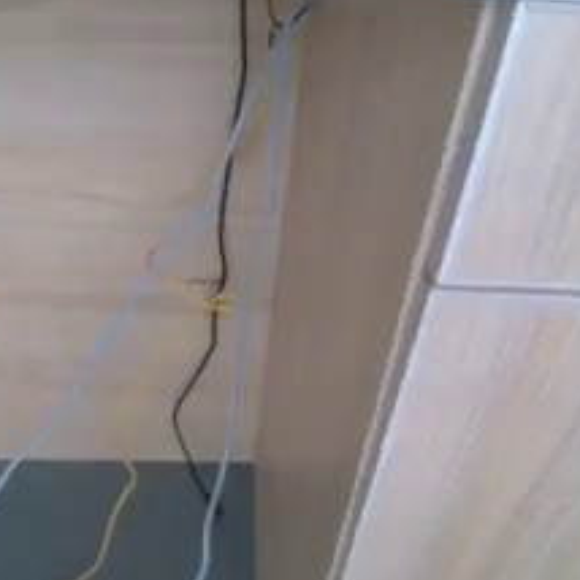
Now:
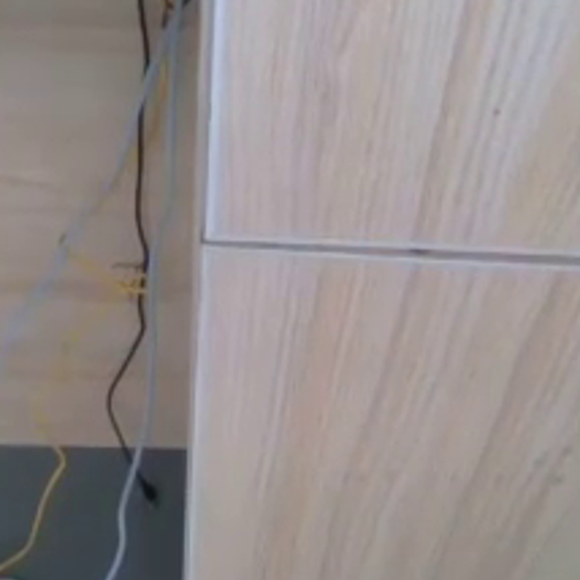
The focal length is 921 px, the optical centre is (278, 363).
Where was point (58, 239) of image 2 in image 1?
[135, 256]
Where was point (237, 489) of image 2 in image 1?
[405, 522]
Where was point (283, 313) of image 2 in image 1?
[496, 353]
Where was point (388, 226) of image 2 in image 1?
out of view
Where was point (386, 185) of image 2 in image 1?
out of view
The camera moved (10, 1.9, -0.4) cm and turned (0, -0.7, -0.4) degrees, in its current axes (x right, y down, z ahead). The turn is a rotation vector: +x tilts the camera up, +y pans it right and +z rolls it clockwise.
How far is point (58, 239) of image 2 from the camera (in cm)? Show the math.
Match in image 1: (135, 256)
Lens distortion: small
With the camera's turn undone = (135, 256) rotated by (0, 0.7, 0.4) degrees = (147, 255)
Shift in x = 147 - 58 = 89 px
Pixels from centre = 147 - 278 = -131 px
Depth = (focal length * move right - pixels from centre * move ahead) / shift = (921 * 10 - (-131) * (-0.4)) / 89 = (9210 - 52.4) / 89 = 9157.6 / 89 = 102.9 cm
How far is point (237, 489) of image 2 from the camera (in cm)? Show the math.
Match in image 1: (405, 522)
Lens distortion: small
With the camera's turn undone = (405, 522) rotated by (0, 0.7, 0.4) degrees = (415, 523)
Shift in x = 415 - 237 = 178 px
Pixels from centre = 415 - 278 = 137 px
Depth = (focal length * move right - pixels from centre * move ahead) / shift = (921 * 10 - 137 * (-0.4)) / 178 = (9210 - (-54.8)) / 178 = 9264.8 / 178 = 52.0 cm
